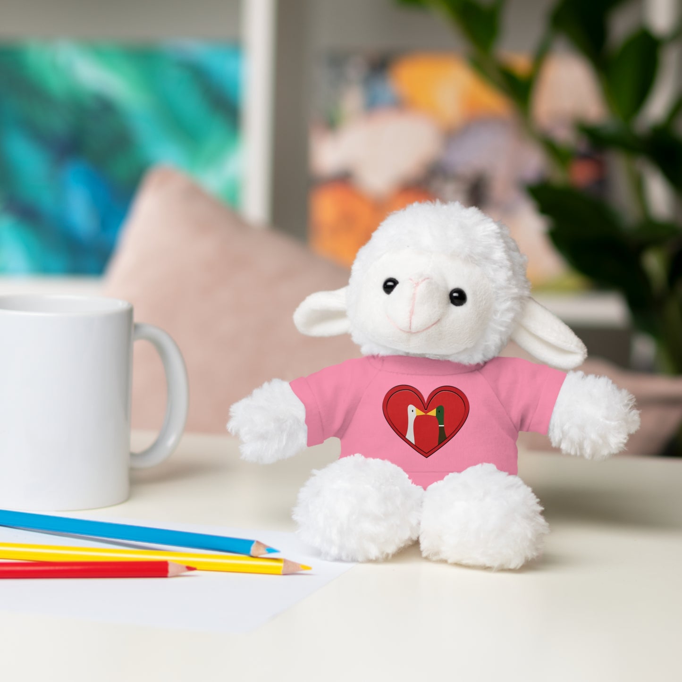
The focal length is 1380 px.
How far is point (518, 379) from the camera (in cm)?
65.5
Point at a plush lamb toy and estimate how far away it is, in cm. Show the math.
Location: (432, 399)
Edges: (364, 560), (504, 229)
Size in pixels = √((504 − 364)² + (560 − 229)²) = 359 px
True size ≈ 16.7 cm
Depth = focal length × true size ÷ size in pixels = 1380 × 16.7 ÷ 359 = 64.2 cm
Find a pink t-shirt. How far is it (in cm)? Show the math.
Location: (428, 410)
Edges: (306, 410), (551, 410)
Size in pixels = 551 − 306 = 245 px
True size ≈ 11.6 cm
Depth = focal length × true size ÷ size in pixels = 1380 × 11.6 ÷ 245 = 65.3 cm
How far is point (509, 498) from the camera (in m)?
0.611
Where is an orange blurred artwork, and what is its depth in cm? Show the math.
Location: (438, 148)
Edges: (311, 148), (597, 156)
Size in pixels = √((597 − 311)² + (156 − 148)²) = 286 px
True size ≈ 39.2 cm
Depth = focal length × true size ÷ size in pixels = 1380 × 39.2 ÷ 286 = 189.1 cm
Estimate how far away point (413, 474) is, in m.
0.644
